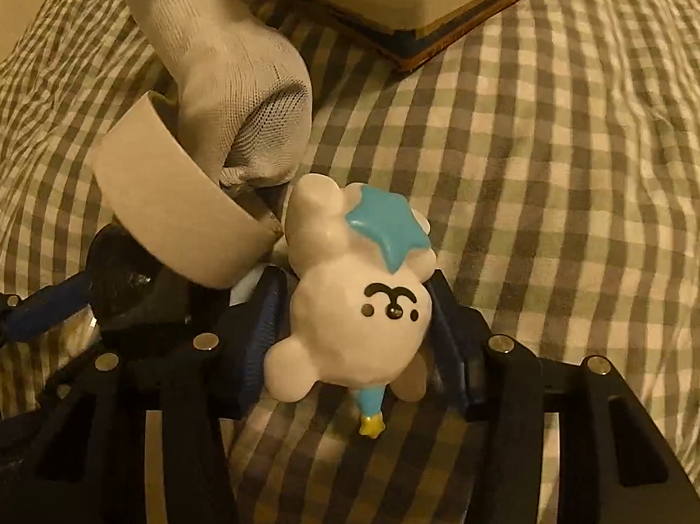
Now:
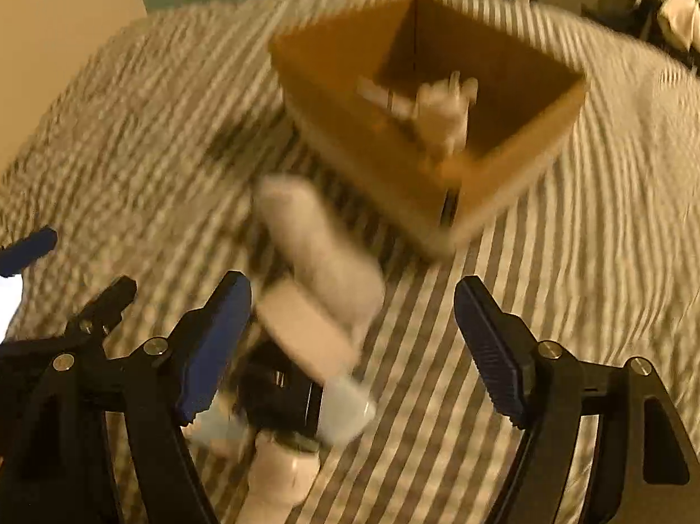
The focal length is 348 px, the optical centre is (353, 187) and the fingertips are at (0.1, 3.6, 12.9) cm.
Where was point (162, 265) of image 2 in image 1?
[52, 138]
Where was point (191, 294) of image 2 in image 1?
[75, 163]
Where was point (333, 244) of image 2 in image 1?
[220, 24]
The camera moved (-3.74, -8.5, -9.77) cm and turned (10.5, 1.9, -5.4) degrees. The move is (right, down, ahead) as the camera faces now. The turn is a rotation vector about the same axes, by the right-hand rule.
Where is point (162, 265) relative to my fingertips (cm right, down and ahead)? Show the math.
In image 1: (52, 138)
Lens distortion: too large to triangulate
Estimated depth: about 25.5 cm
Right of the camera: about -16.1 cm
Down from the camera: about 6.6 cm
From the fingertips = (right, down, depth) - fingertips = (-16.1, 6.6, 25.5) - (0.1, 3.6, 12.9) = (-16.2, 3.0, 12.6) cm
Between the fingers? no
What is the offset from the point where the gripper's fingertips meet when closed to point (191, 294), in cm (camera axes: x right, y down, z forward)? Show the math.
In image 1: (75, 163)
Lens distortion: too large to triangulate
Estimated depth: about 24.7 cm
Right of the camera: about -12.9 cm
Down from the camera: about 8.6 cm
From the fingertips = (right, down, depth) - fingertips = (-12.9, 8.6, 24.7) - (0.1, 3.6, 12.9) = (-13.0, 5.0, 11.8) cm
Between the fingers? no
